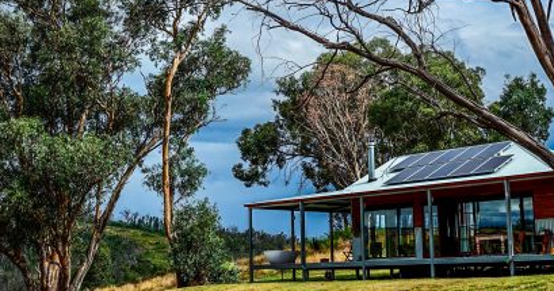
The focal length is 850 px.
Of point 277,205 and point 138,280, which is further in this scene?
point 138,280

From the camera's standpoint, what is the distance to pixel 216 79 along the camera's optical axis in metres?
31.6

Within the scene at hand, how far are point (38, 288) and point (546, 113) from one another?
1014 inches

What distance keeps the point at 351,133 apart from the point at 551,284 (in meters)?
24.3

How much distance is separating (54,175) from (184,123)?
6843mm

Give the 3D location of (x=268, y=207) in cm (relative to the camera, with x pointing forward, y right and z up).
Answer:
(2688, -25, -196)

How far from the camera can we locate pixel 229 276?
28.6 m

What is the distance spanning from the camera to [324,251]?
35870 millimetres

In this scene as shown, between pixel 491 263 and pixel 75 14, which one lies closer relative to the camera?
pixel 491 263

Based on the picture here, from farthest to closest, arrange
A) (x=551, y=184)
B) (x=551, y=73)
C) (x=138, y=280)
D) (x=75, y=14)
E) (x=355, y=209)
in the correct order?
(x=138, y=280)
(x=75, y=14)
(x=355, y=209)
(x=551, y=184)
(x=551, y=73)

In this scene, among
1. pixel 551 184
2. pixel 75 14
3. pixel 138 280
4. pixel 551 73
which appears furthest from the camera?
pixel 138 280

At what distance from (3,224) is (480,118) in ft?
71.0

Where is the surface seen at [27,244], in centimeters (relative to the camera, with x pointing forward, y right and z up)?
(2836, -823, -327)

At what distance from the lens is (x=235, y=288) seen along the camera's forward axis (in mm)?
23044

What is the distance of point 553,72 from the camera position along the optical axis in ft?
28.8

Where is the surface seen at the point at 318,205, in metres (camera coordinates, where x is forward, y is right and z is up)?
(27.19, 1.34, -1.90)

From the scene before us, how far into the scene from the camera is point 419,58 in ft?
30.4

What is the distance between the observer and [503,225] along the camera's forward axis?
22.5 metres

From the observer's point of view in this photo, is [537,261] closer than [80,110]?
Yes

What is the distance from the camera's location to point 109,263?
3665 cm

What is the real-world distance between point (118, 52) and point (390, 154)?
1547 cm

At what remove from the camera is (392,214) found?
25.0 metres

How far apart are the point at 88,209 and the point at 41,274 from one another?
9.29 ft
